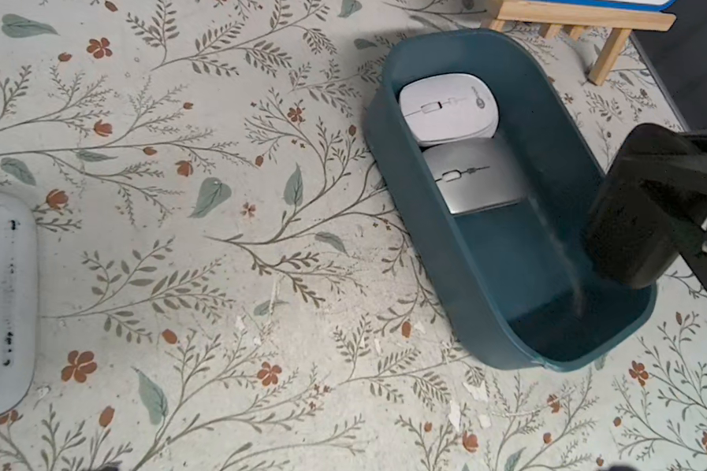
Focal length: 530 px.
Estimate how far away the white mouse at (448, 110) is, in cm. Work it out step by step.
True span ≈ 5.5 cm
Edge pixels: (443, 74), (453, 141)
Span in pixels = √((453 − 443)² + (141 − 74)²) = 68 px
Depth = focal length × true span / span in pixels = 530 × 5.5 / 68 = 42.9 cm
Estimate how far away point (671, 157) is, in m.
0.267
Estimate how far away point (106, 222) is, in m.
0.321
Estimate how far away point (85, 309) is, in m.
0.297
